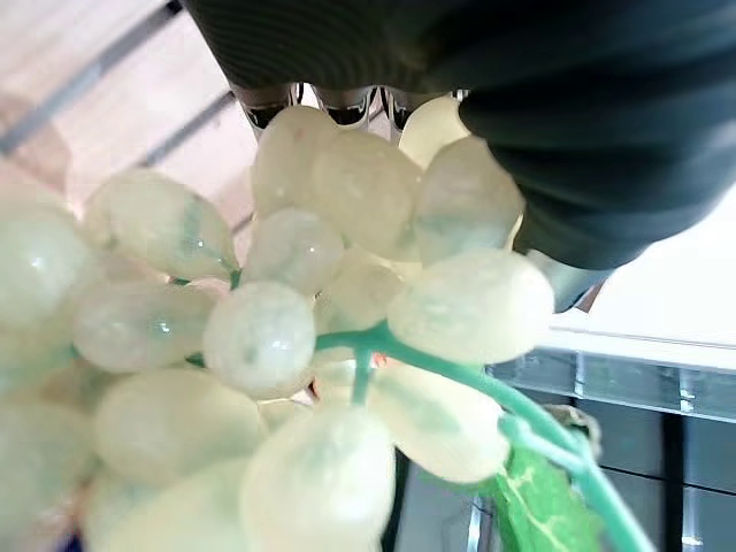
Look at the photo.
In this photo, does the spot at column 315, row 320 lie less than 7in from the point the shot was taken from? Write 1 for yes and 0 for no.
1
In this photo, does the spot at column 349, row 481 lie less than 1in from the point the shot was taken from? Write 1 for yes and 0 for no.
0
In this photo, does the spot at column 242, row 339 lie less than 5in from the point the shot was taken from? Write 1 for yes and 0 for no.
1
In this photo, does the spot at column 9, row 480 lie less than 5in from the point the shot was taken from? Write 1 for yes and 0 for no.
1
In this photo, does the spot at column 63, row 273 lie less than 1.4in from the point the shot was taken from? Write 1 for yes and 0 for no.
0
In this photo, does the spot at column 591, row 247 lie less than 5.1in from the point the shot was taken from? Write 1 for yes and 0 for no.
1
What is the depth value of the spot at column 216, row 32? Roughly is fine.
3in
